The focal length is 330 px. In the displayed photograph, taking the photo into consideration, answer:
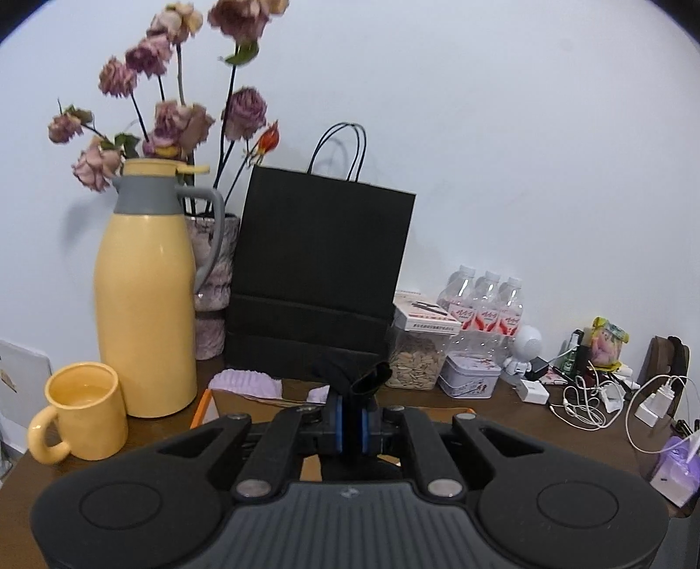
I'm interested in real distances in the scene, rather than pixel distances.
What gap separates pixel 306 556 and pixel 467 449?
0.05 m

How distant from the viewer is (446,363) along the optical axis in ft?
1.91

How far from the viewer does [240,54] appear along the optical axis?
0.25 m

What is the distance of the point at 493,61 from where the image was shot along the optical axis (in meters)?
0.48

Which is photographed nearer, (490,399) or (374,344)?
(374,344)

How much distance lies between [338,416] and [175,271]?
0.30m

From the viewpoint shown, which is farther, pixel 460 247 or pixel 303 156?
pixel 460 247

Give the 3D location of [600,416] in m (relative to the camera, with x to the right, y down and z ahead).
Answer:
(0.567, 0.227, 0.548)

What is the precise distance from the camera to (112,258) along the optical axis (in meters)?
0.28

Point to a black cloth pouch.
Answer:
[357, 379]

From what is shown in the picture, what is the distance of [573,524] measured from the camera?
40 mm

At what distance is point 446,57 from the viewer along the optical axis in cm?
47.2

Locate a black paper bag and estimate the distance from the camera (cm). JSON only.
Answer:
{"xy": [320, 272], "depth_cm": 48.7}

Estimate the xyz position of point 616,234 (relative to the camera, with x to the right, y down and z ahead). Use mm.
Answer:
(721, -221, 639)

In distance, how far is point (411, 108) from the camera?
0.51m

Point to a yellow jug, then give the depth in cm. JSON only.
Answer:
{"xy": [145, 302], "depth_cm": 30.5}

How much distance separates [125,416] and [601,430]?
826mm

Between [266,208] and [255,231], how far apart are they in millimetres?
38

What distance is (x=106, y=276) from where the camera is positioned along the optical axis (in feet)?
0.93

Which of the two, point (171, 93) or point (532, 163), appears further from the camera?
point (532, 163)
